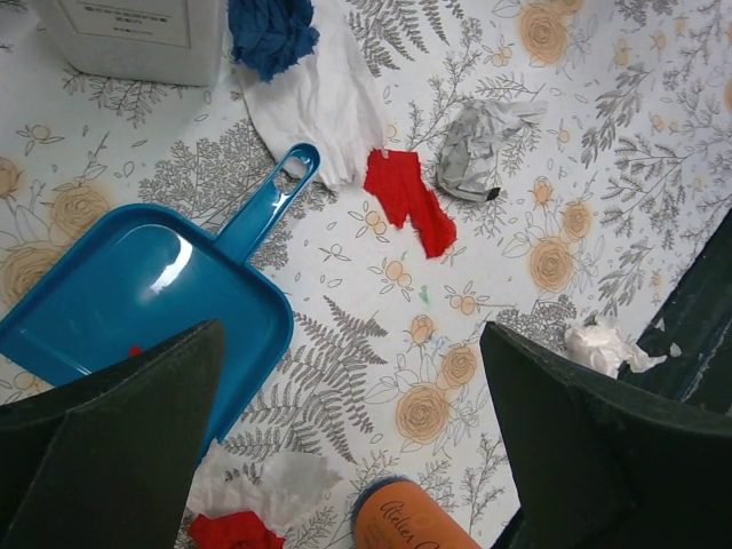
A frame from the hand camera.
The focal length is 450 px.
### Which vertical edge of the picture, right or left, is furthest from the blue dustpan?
right

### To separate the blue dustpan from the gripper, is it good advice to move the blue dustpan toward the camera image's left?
yes

